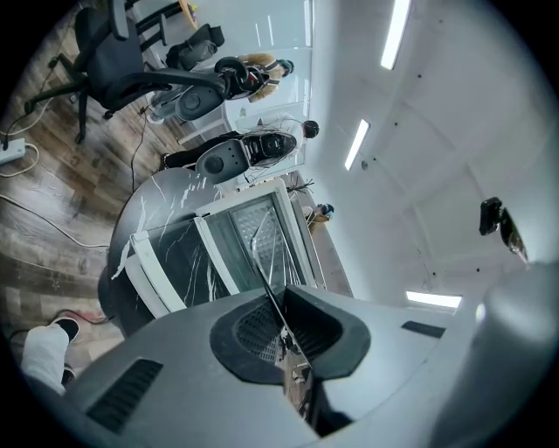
How far is point <342, 244> beyond point <288, 103> as seen from the camera? Round it. Answer in a sentence.
Point <342, 244> is farther by 1.4 metres.
Is it point <382, 134> or point <404, 246> that's closer to the camera? Answer in a sentence.
Point <382, 134> is nearer.
6.7 metres — is point <396, 288> closer than that to the camera?
Yes.
Which of these is closer to the viewer: point <184, 133> or point <238, 236>? Answer in a sentence.
Pretty sure it's point <238, 236>.
